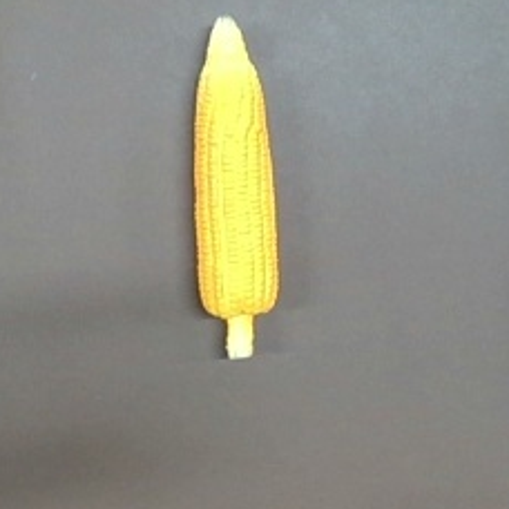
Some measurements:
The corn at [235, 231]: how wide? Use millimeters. Width-wise, the corn at [235, 231] comes in at 47 mm.
